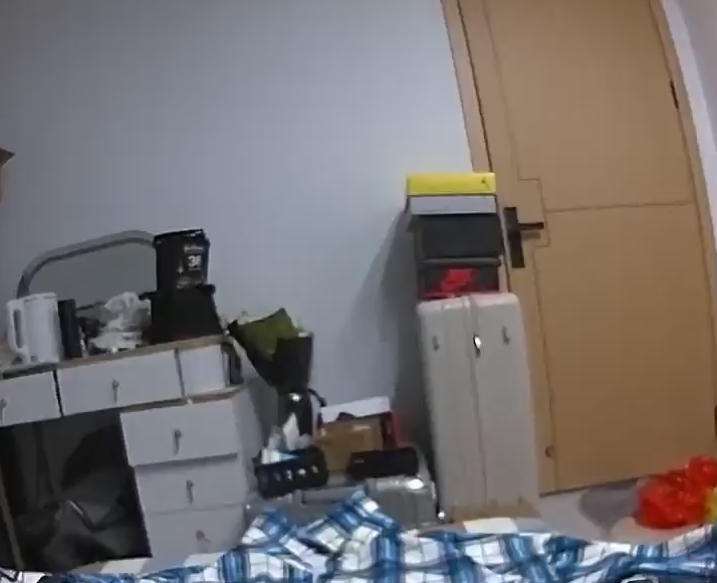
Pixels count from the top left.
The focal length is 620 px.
- extra camera distance the spot at (132, 150) compared to the spot at (21, 505): 28 cm
- depth of the spot at (99, 178): 196 cm
- point-to-point distance the spot at (553, 339)–the spot at (300, 499): 107 cm
- viewer distance to the spot at (553, 339): 200 cm
- the spot at (33, 64) z distance from camera: 194 cm
- the spot at (300, 499)-the spot at (675, 33) closer to camera: the spot at (300, 499)
